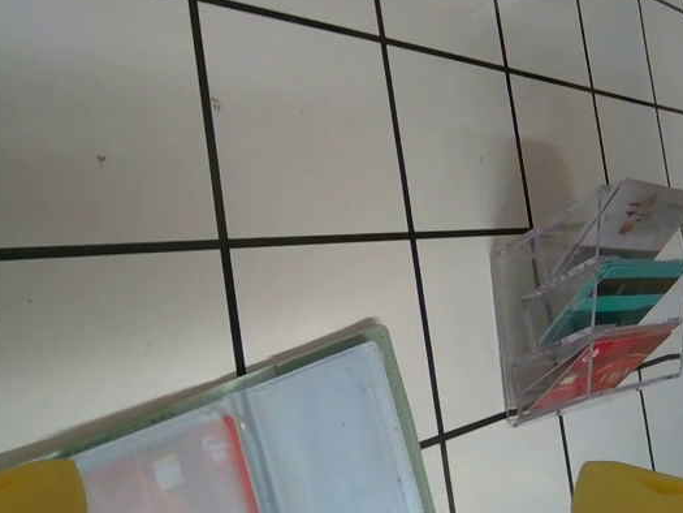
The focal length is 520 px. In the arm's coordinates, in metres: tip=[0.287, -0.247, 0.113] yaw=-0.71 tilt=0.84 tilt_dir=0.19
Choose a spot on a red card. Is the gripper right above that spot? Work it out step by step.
Red card: at (187, 504)
Where the gripper would land: (163, 438)
Offset right in the image ≈ 0.010 m
Offset up in the image ≈ -0.023 m
Image right, in the arm's axes = (cos(yaw), sin(yaw)) = (cos(-0.71), sin(-0.71)) = (0.758, -0.652)
Image up, in the arm's axes = (-sin(yaw), cos(yaw)) = (0.652, 0.758)
Move = offset right * image right + offset up * image up = 0.010 * (0.758, -0.652) + (-0.023) * (0.652, 0.758) = (-0.007, -0.024) m
Goal = tip + move = (0.287, -0.247) + (-0.007, -0.024) = (0.280, -0.271) m
Length of the move = sqrt((-0.007)^2 + (-0.024)^2) = 0.025 m
Lined up (within 0.02 m)? 0.025 >= 0.02, so no
